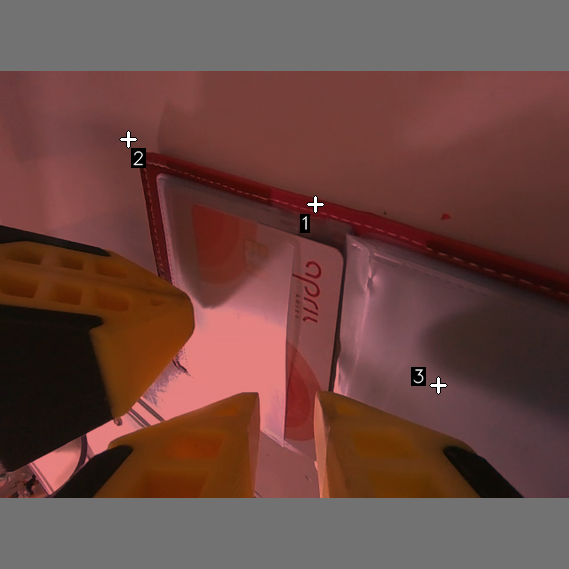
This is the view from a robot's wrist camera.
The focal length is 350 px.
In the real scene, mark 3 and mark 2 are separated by 0.130m, point to point.
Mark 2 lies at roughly 0.128m from the camera.
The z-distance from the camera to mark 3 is 0.085m.
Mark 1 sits 0.086m from the camera.
